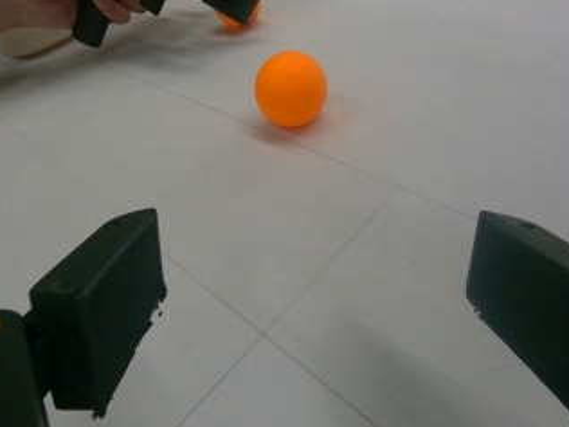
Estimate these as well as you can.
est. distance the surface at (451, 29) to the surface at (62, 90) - 0.30 metres
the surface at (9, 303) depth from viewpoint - 0.17 metres
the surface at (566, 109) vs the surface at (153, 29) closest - The surface at (566, 109)
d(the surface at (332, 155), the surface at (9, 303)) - 0.16 metres
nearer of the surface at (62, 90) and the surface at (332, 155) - The surface at (332, 155)
